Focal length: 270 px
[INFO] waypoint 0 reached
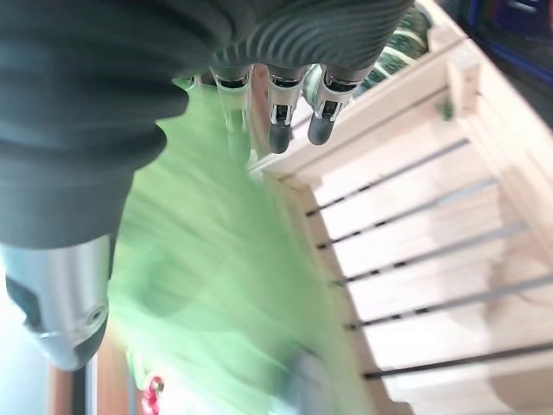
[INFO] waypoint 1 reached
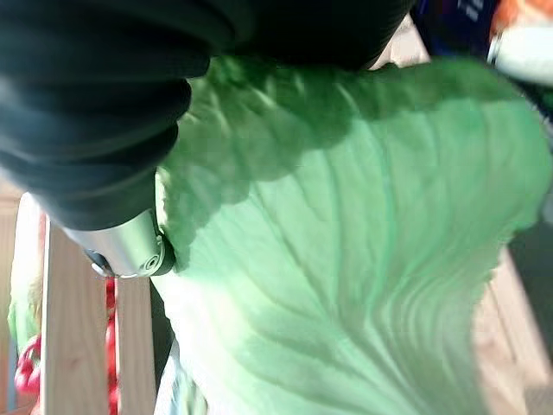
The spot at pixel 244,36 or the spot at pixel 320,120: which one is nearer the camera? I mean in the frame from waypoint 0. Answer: The spot at pixel 244,36 is closer to the camera.
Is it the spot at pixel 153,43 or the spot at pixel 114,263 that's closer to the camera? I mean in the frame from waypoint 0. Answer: That would be the spot at pixel 153,43.
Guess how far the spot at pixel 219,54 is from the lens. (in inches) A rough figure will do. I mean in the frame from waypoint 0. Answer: Its depth is about 3 inches.
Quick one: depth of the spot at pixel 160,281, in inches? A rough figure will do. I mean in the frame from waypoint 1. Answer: It's roughly 4 inches from the lens.
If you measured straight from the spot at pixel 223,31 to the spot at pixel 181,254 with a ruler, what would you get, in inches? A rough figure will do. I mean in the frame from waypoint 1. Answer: 3 inches
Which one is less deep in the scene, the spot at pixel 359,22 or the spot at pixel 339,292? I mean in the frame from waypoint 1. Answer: The nearer one is the spot at pixel 359,22.
